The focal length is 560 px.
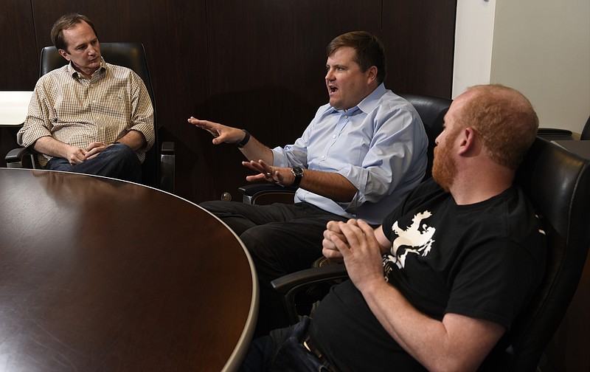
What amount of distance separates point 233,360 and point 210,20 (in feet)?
9.05

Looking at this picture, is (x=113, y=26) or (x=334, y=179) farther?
(x=113, y=26)

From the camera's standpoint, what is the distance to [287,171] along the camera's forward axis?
1.93m

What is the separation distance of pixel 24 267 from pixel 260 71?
242cm

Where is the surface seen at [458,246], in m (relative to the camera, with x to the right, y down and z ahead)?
(0.33, 0.12, 1.13)

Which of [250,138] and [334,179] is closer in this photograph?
[334,179]

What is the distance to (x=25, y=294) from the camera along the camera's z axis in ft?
3.53

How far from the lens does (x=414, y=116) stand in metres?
2.04

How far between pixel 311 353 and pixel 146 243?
0.46 meters

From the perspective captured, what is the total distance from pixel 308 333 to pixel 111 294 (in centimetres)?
47

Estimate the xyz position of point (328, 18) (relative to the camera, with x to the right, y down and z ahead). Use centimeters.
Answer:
(20, -101, 335)

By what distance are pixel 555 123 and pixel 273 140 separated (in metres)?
1.64

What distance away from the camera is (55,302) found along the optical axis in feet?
3.41

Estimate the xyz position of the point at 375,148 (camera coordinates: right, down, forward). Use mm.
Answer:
(294, -136, 2021)

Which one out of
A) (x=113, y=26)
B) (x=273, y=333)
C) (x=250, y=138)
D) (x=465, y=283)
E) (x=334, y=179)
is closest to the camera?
(x=465, y=283)

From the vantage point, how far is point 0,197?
1.66m

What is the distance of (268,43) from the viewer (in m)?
3.37

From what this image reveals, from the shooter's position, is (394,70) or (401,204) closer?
(401,204)

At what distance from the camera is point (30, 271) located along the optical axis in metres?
1.17

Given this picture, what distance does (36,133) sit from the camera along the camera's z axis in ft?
8.76

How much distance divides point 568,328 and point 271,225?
1041 mm

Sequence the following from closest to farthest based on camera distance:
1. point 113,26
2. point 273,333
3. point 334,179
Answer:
point 273,333 < point 334,179 < point 113,26

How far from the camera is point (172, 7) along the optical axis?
325 cm
